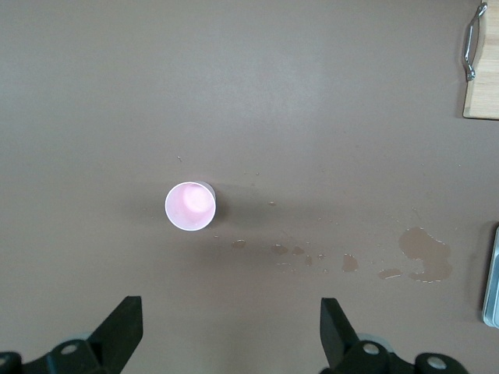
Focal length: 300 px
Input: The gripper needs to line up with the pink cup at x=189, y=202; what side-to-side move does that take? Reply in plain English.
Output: Maybe 98 millimetres to the left.
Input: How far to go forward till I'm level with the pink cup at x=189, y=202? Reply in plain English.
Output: Approx. 365 millimetres.
